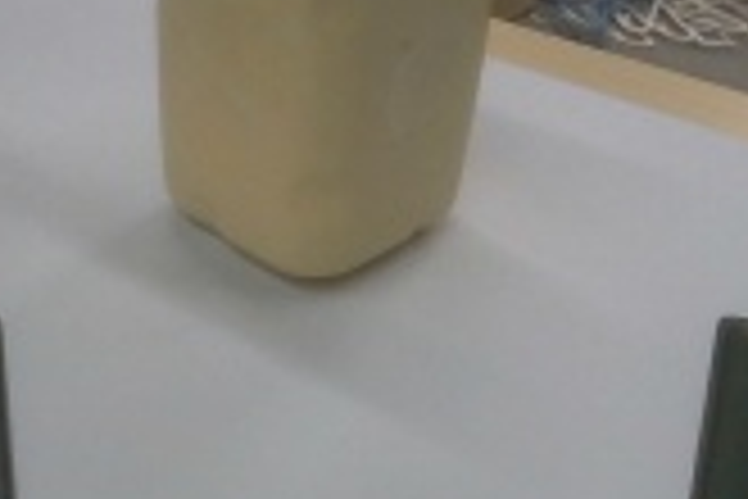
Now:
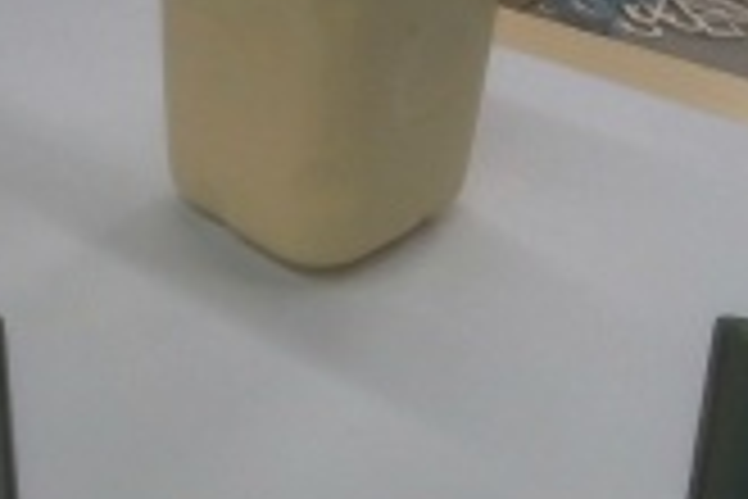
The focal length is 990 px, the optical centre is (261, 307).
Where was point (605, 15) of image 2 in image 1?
[596, 25]
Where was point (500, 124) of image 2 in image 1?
[493, 136]
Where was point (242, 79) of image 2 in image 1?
[237, 92]
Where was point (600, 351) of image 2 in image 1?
[593, 362]
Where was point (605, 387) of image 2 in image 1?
[597, 398]
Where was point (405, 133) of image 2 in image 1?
[399, 146]
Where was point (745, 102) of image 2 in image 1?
[736, 113]
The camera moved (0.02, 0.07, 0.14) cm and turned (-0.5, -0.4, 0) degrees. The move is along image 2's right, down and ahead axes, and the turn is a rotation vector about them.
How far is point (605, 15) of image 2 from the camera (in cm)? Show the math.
Same point in image 1: (596, 25)
Lens distortion: small
With the camera's turn undone = (596, 25) rotated by (0.5, 0.4, 0) degrees = (605, 15)
Shift in x = 605 - 605 = 0 px, too small to triangulate
Estimated depth ≈ 214.5 cm
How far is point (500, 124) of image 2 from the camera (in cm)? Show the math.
Same point in image 1: (493, 136)
Lens distortion: small
With the camera's turn undone = (493, 136) rotated by (0.5, 0.4, 0) degrees = (501, 127)
Shift in y = 127 - 124 = 3 px, too small to triangulate
Estimated depth ≈ 39.4 cm
